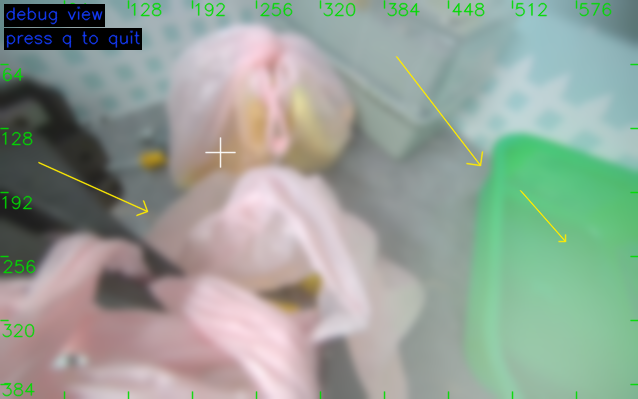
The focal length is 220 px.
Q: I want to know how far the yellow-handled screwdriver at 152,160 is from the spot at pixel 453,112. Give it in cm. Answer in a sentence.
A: The Euclidean distance from the yellow-handled screwdriver at 152,160 to the spot at pixel 453,112 measures 60.3 cm.
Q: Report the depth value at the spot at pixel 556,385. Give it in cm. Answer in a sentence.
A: The estimated depth of the spot at pixel 556,385 from the camera is 27.4 cm.
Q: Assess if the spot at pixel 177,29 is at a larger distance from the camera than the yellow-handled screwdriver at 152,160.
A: Yes
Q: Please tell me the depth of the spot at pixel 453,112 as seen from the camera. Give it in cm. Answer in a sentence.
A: The camera is separated from the spot at pixel 453,112 by 47.7 cm.
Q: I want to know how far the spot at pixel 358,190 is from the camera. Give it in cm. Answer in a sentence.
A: The z-distance from the camera to the spot at pixel 358,190 is 40.8 cm.
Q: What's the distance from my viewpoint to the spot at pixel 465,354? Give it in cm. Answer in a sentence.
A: The z-distance from the camera to the spot at pixel 465,354 is 27.6 cm.
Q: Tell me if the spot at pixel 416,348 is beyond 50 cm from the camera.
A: No
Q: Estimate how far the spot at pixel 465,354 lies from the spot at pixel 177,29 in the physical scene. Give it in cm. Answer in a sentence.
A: The direct distance between the spot at pixel 177,29 and the spot at pixel 465,354 works out to 75.0 cm.
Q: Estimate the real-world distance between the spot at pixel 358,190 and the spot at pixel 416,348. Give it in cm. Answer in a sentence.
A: The estimated distance from the spot at pixel 416,348 to the spot at pixel 358,190 is 23.1 cm.
